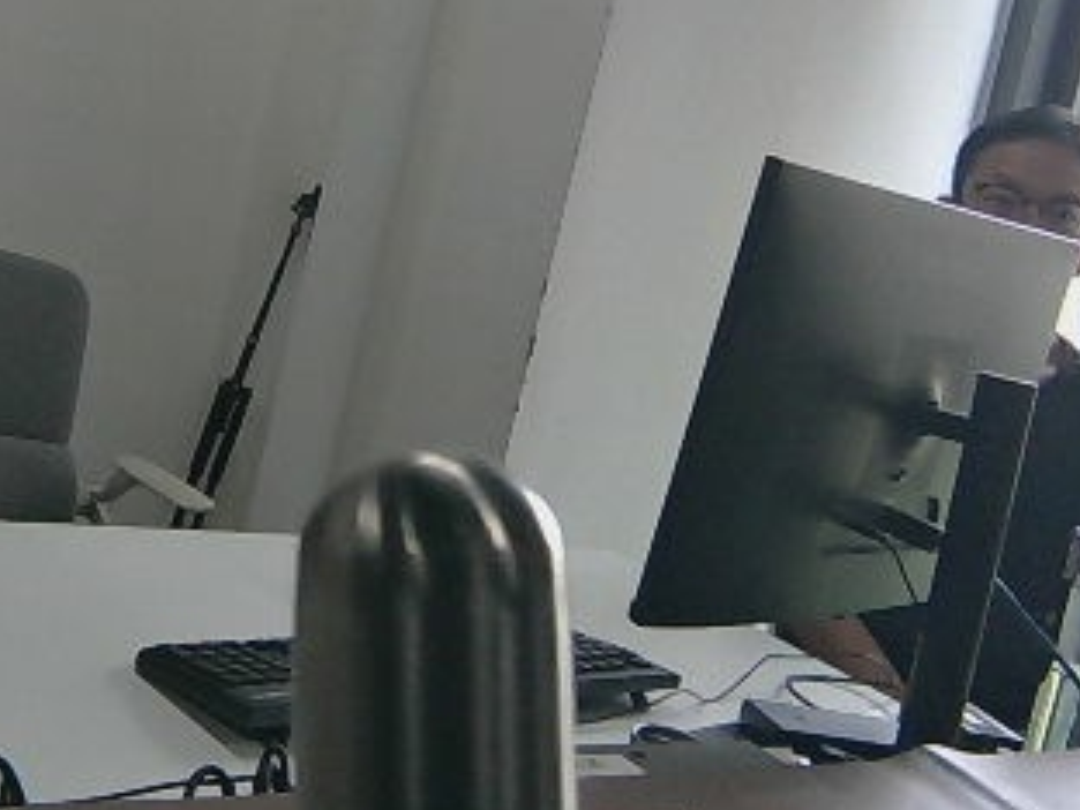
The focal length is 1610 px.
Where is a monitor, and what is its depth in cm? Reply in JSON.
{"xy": [860, 417], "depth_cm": 116.2}
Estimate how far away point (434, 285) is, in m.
2.613
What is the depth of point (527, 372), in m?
2.450
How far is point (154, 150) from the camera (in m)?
2.854
